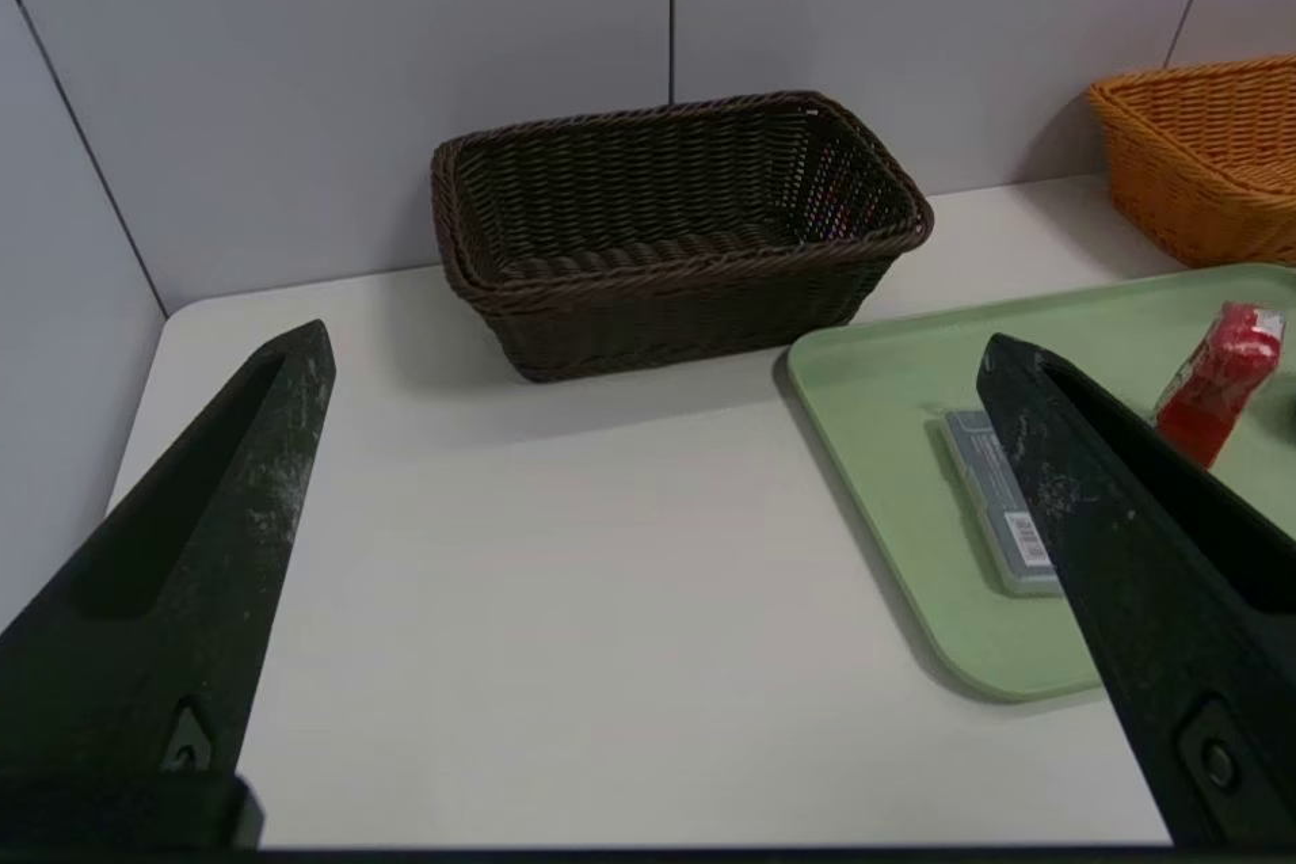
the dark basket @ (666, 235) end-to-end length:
29 cm.
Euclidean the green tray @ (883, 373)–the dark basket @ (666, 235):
20 cm.
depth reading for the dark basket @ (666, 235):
68 cm.
